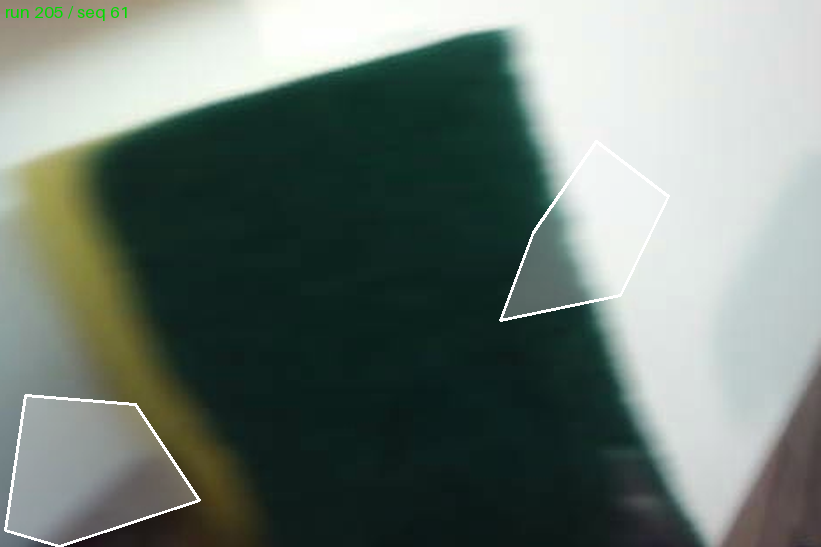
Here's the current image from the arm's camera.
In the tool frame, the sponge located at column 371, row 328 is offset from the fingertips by 1 mm left, 17 mm up and 9 mm forward.
